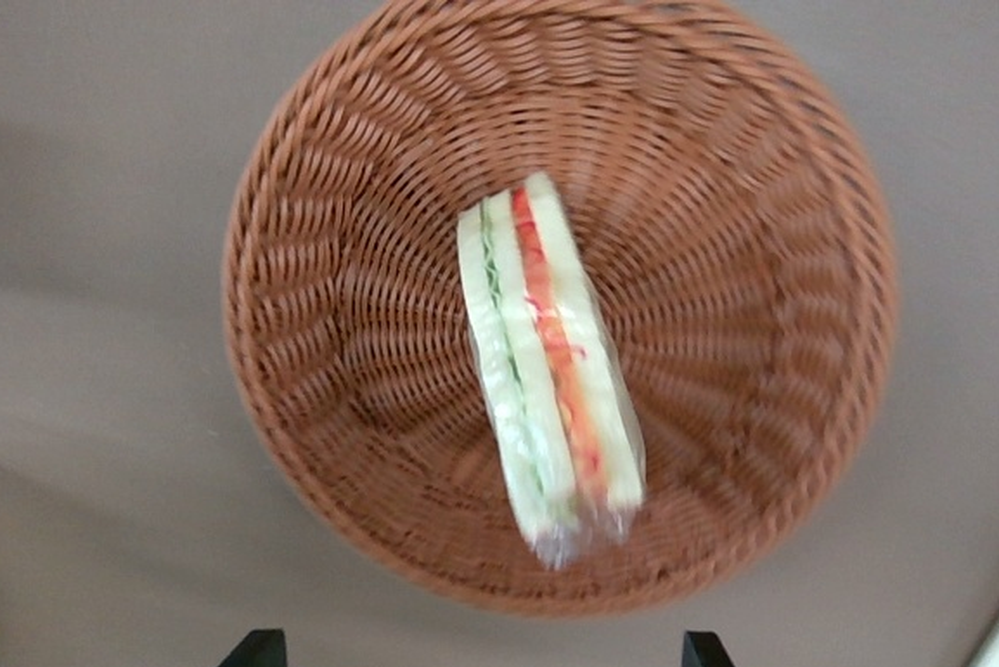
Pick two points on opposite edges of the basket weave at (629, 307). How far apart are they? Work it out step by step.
Physical size ≈ 29.0 cm
Opposite edges: (225, 307), (894, 307)
Size in the image = 894 - 225 = 669 px
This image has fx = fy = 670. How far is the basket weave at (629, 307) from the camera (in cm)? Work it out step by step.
Depth = focal length × physical size / size in the image = 670 × 29.0 / 669 = 29.0 cm
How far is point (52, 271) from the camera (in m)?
0.35
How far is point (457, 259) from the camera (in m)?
0.32
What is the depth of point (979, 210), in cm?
30.9
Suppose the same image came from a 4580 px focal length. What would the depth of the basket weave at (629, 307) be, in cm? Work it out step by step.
Depth = focal length × physical size / size in the image = 4580 × 29.0 / 669 = 198.5 cm
